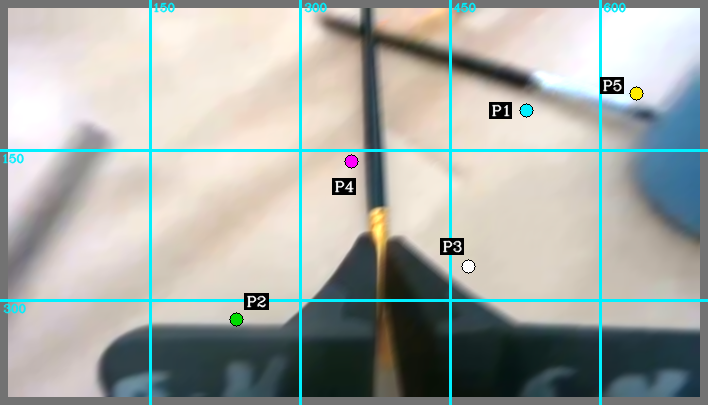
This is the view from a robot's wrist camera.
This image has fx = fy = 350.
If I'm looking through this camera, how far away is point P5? 0.160 m
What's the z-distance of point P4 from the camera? 0.137 m
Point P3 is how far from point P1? 0.082 m
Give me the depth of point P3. 0.116 m
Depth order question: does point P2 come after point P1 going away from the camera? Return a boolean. false
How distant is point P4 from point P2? 0.069 m
